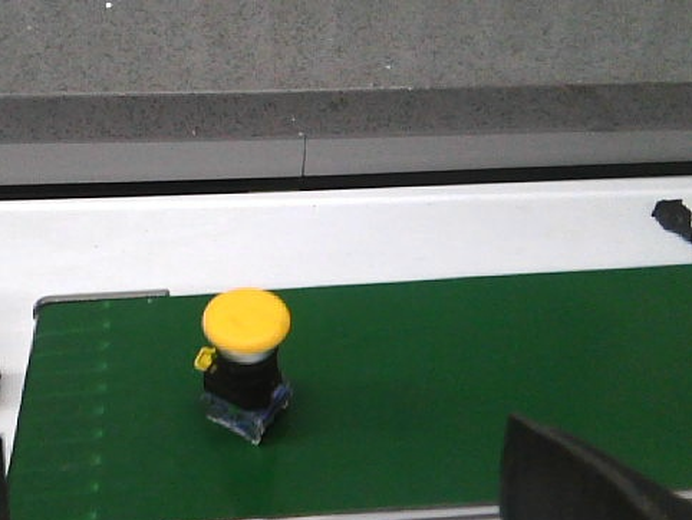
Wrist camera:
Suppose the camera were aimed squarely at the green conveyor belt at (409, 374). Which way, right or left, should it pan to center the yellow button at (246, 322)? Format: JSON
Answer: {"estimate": "left"}
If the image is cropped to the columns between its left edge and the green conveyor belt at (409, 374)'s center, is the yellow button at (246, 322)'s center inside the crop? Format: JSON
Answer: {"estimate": "yes"}
